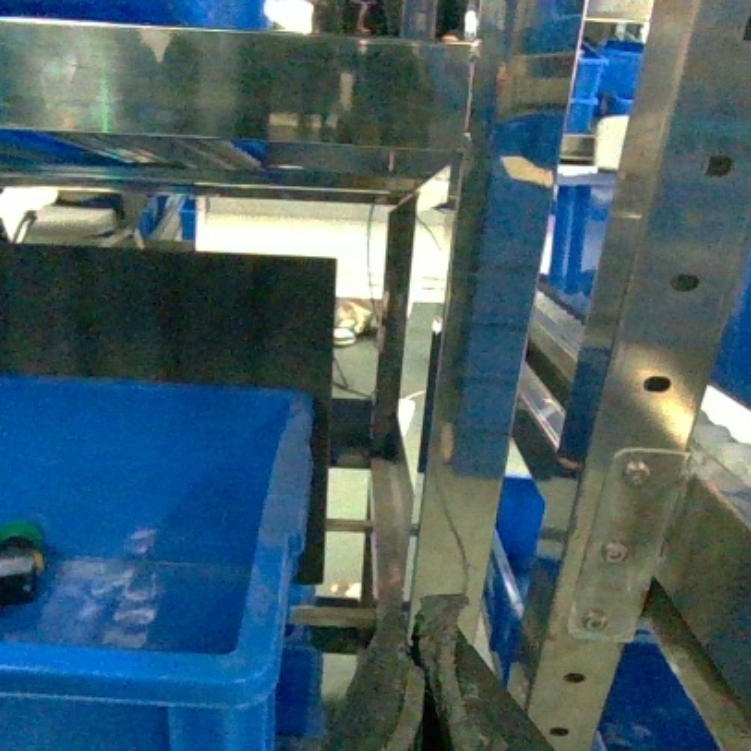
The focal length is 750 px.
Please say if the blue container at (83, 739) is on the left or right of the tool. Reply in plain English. The blue container at (83, 739)? left.
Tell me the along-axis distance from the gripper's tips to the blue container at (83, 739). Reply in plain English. Still 0.126 m.
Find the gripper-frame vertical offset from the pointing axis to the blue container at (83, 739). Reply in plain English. Go 0.179 m down.
